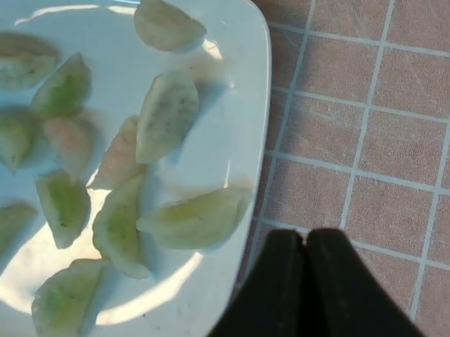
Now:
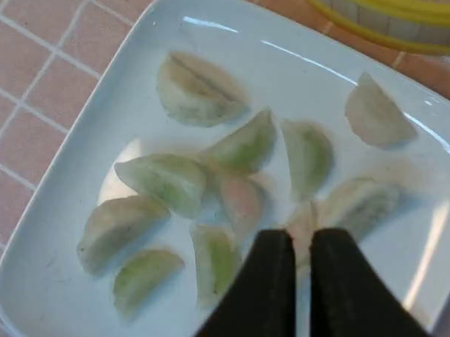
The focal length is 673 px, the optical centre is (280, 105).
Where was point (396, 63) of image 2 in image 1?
out of view
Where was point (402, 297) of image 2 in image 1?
[224, 175]
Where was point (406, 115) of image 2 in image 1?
[191, 15]
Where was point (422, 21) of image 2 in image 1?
out of view
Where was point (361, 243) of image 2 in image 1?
[183, 140]
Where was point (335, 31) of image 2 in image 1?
out of view
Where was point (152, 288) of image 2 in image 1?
[13, 241]
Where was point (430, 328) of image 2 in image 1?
[251, 189]
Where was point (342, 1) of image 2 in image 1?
out of view
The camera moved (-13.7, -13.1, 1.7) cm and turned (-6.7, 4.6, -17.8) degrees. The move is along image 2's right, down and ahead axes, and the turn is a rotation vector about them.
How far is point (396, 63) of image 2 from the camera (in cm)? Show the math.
In image 1: out of view, so can't triangulate
Estimated depth ≈ 41.1 cm
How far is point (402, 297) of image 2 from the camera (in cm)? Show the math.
In image 1: (224, 175)
Lens distortion: small
With the camera's turn undone = (224, 175) rotated by (6.7, -4.6, 17.8) degrees = (163, 69)
Parallax in x = 163 - 402 = -239 px
Pixels from centre = 163 - 280 = -117 px
Depth = (focal length * move right - pixels from centre * move ahead) / parallax = (673 * (-13.7) - (-117) * 1.7) / (-239) = (-9220.1 - (-198.9)) / (-239) = -9021.2 / (-239) = 37.7 cm
